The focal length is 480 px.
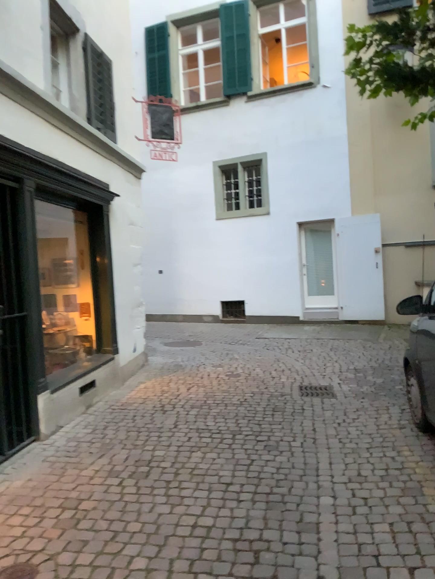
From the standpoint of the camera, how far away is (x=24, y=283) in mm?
4062

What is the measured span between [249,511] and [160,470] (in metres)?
0.81

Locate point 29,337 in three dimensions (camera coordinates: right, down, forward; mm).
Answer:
(-1599, 461, 4105)

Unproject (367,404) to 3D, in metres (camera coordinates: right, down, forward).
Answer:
(1.44, 1.17, 4.59)

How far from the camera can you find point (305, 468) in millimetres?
3289

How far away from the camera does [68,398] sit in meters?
4.50

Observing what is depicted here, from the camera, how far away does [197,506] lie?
279 centimetres

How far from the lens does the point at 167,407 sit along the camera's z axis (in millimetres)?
4773

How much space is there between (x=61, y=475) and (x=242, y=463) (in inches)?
49.1

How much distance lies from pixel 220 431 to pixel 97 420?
1.16 m

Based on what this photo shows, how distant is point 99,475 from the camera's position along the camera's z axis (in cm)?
326

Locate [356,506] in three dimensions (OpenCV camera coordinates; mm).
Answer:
(791, 1273, 2730)

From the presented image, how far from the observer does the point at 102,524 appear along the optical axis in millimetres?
2631

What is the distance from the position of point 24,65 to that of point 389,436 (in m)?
4.33

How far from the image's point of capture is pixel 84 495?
9.76 ft

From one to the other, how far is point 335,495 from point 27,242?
3.07 m

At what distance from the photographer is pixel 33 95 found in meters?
4.26
